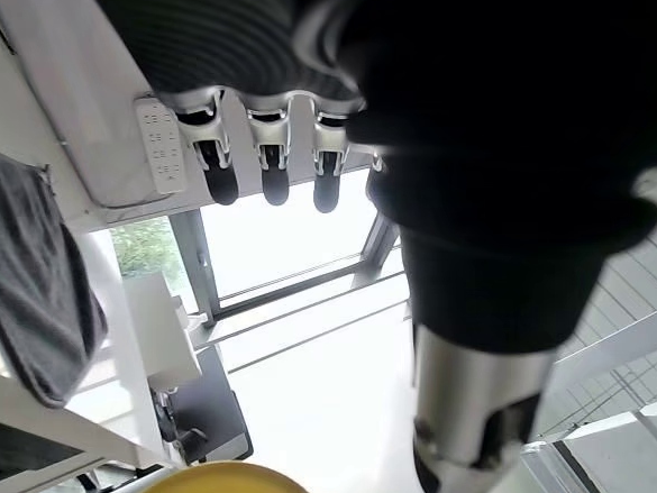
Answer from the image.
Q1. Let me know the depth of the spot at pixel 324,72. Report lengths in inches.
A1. approx. 2.8in

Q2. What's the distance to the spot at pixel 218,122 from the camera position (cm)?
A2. approx. 14.3cm

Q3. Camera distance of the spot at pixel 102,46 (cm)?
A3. approx. 58.4cm

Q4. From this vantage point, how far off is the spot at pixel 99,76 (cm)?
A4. approx. 61.3cm

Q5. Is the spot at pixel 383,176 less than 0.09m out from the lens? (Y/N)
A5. Y

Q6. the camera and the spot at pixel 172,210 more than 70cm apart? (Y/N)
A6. Y

